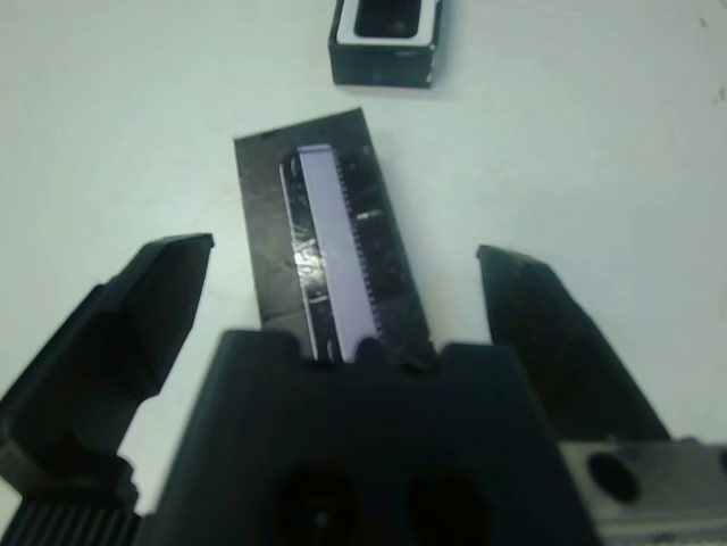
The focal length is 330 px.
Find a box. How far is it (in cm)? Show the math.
Pixel: (334, 283)
Edge pixels: (253, 275), (398, 236)
Span in pixels = sqrt((398 - 253)**2 + (275 - 236)**2) = 150 px
Real span ~ 5.4 cm
Depth = focal length * real span / span in pixels = 330 * 5.4 / 150 = 11.9 cm
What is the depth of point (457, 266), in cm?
14.0
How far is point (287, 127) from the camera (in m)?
0.137
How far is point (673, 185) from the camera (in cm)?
14.0
